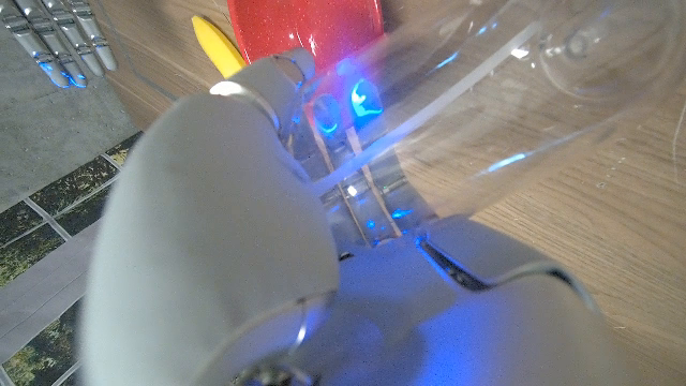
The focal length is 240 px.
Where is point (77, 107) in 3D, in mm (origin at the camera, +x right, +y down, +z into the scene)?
(-767, -246, 709)

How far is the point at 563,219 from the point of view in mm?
229

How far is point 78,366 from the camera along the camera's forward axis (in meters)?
0.457

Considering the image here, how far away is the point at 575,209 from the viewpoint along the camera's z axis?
0.718 ft

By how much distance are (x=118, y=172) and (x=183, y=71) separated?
515 millimetres

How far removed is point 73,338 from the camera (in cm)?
48.2

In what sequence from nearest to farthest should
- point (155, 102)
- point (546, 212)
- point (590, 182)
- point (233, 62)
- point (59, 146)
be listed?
point (590, 182)
point (546, 212)
point (233, 62)
point (155, 102)
point (59, 146)

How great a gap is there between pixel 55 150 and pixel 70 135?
0.175 feet

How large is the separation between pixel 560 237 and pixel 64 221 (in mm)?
1032

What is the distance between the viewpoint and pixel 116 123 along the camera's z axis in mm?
804

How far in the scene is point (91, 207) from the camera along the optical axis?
0.670 m

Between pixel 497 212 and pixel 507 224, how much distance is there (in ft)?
0.055

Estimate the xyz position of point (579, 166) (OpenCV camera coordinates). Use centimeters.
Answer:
(20.0, -2.4, 19.9)

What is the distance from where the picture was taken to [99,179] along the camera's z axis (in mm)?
733

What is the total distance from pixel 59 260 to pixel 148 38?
52.8cm

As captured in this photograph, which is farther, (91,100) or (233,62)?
(91,100)

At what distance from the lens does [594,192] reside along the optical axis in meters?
0.204

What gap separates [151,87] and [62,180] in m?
0.446

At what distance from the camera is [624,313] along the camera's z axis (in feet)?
0.813

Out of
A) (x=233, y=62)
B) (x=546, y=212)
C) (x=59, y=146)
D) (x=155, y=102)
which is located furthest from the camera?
(x=59, y=146)

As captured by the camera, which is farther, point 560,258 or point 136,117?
point 136,117

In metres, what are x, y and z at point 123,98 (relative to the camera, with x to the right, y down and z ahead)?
(-0.670, -0.289, 0.752)
